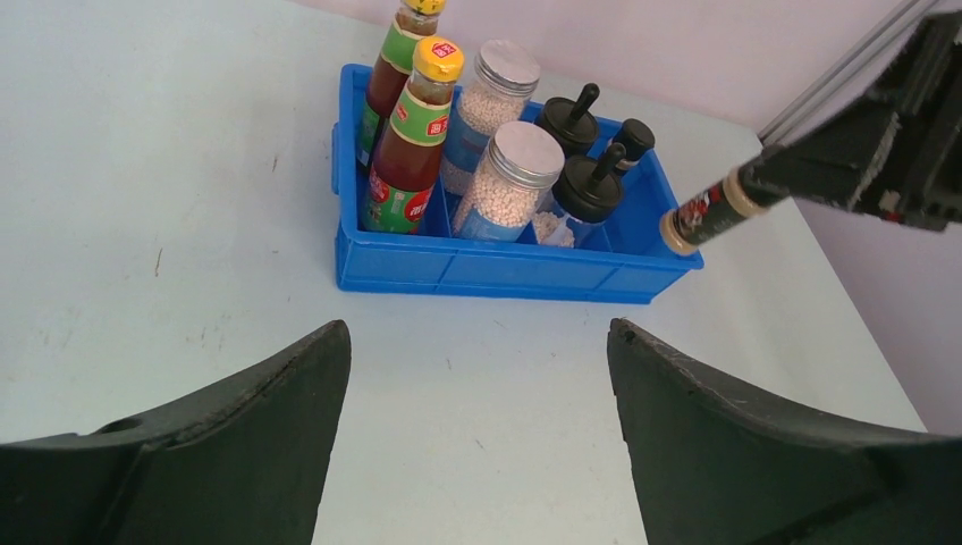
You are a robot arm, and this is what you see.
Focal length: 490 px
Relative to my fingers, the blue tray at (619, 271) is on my right.
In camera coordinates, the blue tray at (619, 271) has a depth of 46.2 centimetres.
